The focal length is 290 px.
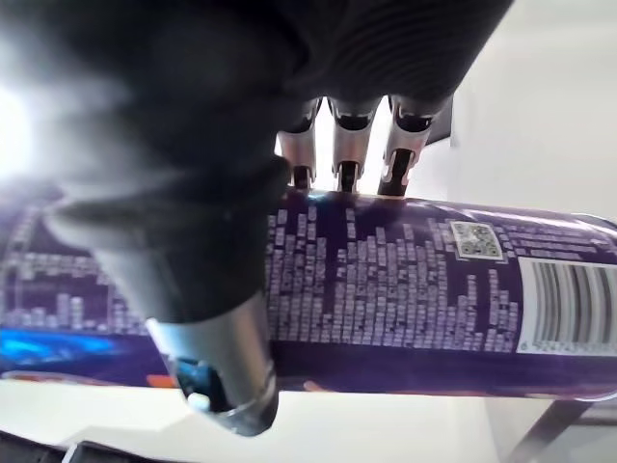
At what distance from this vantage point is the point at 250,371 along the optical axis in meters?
0.074

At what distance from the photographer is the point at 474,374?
0.313 feet

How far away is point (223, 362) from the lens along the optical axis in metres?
0.070

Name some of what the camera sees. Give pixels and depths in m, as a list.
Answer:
- can [434, 279]: 0.094 m

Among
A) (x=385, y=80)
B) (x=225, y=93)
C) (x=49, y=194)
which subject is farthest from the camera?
(x=49, y=194)

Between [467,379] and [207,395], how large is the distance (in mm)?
82

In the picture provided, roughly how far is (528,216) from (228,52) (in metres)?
0.124

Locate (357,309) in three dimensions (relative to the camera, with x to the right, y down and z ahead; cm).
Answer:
(1.7, 2.1, 8.9)

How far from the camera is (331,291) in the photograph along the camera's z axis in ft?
0.295

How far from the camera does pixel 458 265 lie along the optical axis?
9.7cm

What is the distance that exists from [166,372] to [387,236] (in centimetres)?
8.3

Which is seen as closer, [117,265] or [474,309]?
[117,265]

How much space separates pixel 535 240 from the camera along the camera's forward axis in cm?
10.6

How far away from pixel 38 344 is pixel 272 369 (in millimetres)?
68

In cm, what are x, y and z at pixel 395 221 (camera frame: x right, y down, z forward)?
(3.4, -0.7, 10.4)

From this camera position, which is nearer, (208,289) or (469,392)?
(208,289)

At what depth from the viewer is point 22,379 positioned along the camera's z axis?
3.49 inches

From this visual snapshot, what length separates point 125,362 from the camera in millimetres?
88
